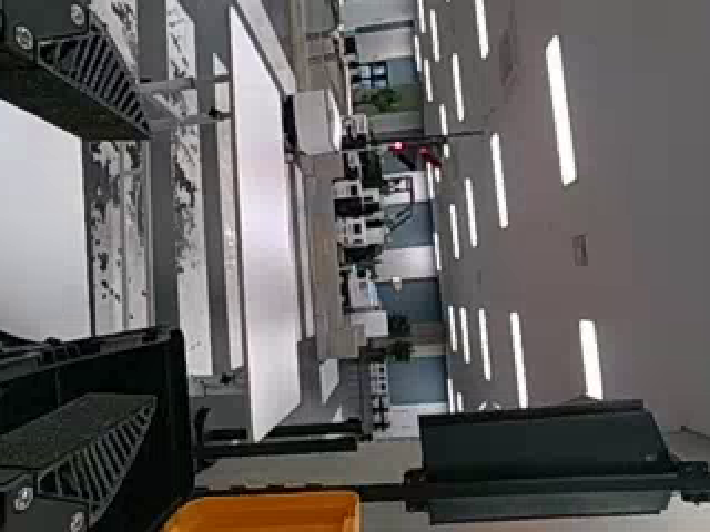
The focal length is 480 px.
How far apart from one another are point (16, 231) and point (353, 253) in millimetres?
8286

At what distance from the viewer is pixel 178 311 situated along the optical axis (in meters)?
2.44

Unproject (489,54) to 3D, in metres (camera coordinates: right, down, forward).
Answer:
(1.726, -2.747, 6.312)

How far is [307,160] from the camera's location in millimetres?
6692

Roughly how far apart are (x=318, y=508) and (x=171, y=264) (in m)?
2.13

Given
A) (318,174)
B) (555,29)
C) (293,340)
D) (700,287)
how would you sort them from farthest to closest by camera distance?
1. (318,174)
2. (555,29)
3. (700,287)
4. (293,340)

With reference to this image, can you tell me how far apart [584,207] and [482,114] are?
353.0 cm

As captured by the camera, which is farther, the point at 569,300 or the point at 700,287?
the point at 569,300

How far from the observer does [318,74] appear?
6983mm

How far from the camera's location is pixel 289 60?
6.29 meters

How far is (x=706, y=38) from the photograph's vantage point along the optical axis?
2407mm

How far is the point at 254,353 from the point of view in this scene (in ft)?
4.12

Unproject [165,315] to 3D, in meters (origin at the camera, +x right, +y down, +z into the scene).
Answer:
(-0.921, 0.242, 2.283)

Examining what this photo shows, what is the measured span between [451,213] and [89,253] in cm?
708.0

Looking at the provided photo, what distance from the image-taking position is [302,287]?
19.139ft

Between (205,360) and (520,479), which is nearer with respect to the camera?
(520,479)

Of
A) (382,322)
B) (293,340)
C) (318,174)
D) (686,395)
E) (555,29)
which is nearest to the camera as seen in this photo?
(293,340)

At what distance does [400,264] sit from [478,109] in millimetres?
3411

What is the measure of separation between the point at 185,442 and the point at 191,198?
2.43 meters

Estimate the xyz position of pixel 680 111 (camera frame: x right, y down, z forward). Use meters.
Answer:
(1.730, -0.825, 2.656)

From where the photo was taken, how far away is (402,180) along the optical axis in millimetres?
9001

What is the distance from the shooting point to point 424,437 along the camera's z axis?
156.5 centimetres
